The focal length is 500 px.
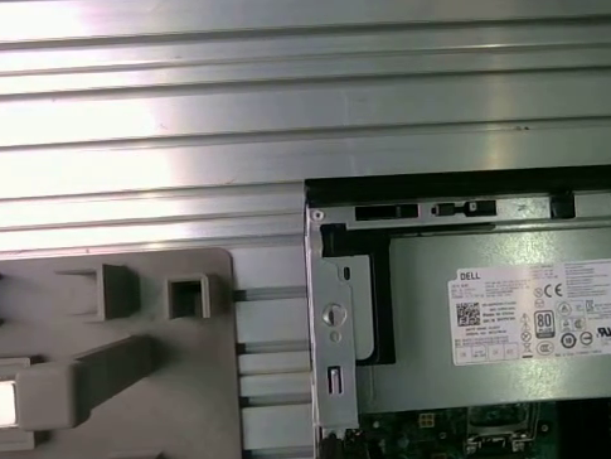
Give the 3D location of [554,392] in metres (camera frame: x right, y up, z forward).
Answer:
(0.111, -0.072, 0.213)

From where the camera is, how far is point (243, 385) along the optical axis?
14.44 inches

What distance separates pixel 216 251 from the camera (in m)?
0.374

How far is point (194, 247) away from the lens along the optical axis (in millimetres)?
377

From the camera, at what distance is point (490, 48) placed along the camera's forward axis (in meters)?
0.396

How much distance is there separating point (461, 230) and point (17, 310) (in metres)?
0.325

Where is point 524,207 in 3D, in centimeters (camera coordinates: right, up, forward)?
(9.3, 0.9, 21.1)

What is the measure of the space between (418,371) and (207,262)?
8.03 inches

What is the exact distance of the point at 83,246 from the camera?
1.241 ft

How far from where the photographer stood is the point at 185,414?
0.360 meters

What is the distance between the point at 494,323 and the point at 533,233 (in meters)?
0.043

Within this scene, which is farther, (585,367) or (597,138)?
(597,138)

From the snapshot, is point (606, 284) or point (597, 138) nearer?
point (606, 284)

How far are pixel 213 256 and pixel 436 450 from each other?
0.215 metres

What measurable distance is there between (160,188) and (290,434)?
0.210 m

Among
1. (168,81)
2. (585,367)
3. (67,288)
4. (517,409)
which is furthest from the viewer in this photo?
(168,81)

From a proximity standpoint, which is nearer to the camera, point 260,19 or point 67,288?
point 67,288

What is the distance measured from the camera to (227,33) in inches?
15.57

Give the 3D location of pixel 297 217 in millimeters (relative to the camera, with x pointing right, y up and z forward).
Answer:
(-6, 9, 380)

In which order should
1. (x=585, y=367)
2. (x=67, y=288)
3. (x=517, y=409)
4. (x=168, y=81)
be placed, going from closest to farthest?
(x=585, y=367), (x=517, y=409), (x=67, y=288), (x=168, y=81)

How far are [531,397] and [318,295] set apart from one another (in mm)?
106

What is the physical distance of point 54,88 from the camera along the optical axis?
391mm

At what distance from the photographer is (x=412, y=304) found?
0.709 feet
